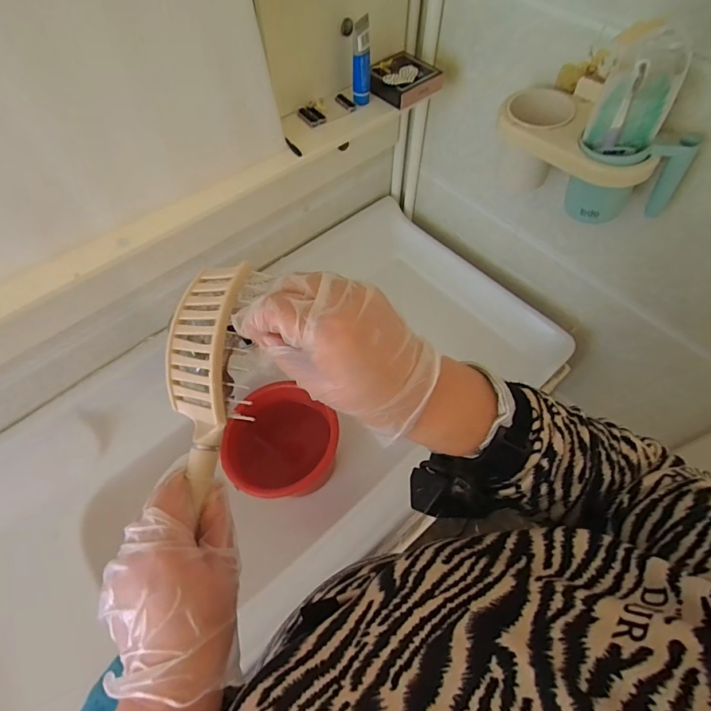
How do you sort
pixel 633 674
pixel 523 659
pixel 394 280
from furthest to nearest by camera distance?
pixel 394 280 → pixel 523 659 → pixel 633 674

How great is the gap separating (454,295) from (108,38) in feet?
2.05

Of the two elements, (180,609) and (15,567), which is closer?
(180,609)

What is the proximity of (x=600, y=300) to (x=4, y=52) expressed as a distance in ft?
2.55

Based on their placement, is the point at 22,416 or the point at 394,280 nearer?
the point at 22,416

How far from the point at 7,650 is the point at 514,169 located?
3.047ft

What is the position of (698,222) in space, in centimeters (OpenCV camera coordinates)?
(41.9, -16.2, 51.3)

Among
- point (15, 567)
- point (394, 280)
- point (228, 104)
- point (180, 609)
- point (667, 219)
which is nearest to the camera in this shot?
point (180, 609)

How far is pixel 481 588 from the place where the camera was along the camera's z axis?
0.25 meters

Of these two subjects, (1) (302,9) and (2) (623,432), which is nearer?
(2) (623,432)

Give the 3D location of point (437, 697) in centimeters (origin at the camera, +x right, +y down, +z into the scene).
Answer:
(4.1, 17.0, 20.9)

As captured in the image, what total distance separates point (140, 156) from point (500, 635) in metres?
0.51

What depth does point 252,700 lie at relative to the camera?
245 millimetres

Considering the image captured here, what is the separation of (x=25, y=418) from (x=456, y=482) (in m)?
0.68

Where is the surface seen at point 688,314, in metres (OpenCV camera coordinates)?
(0.468, -0.058, 0.589)

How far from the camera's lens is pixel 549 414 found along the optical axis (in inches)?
12.00

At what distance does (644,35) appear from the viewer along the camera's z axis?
0.36m

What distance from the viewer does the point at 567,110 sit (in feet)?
1.66

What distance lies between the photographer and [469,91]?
0.64 meters

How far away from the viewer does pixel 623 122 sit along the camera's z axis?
436 mm

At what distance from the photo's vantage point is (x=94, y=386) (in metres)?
0.68

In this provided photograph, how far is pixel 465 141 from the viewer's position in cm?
69.7

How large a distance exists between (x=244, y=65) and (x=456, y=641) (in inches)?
21.60
